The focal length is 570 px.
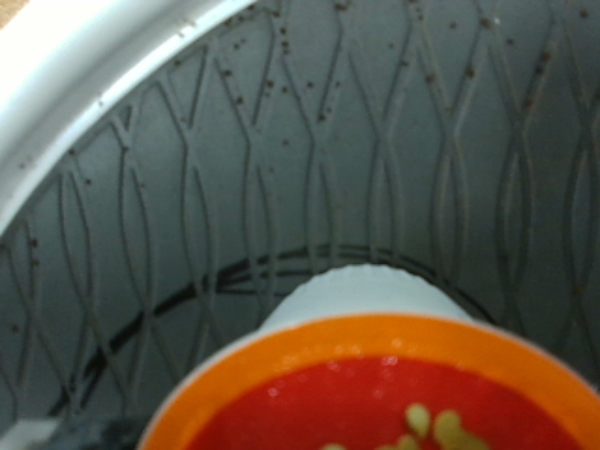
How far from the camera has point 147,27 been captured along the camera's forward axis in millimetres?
83

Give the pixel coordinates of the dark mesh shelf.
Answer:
(375, 132)

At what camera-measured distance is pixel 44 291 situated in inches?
3.87

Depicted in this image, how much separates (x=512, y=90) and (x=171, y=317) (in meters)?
0.065

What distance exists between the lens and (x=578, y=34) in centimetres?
8.2

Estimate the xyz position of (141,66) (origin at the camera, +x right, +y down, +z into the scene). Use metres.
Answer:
(-0.025, -0.024, 0.087)

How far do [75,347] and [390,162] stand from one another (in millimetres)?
63

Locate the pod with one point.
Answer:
(387, 385)

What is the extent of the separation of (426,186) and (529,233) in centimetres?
1.7

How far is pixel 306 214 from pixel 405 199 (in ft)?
0.052

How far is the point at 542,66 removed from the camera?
0.083m

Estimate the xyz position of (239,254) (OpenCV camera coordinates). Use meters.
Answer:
(-0.012, 0.005, 0.094)

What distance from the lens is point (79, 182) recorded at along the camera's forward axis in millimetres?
93

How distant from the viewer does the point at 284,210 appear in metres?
0.092

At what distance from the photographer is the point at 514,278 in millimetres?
91

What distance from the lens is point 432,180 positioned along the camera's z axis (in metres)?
0.089
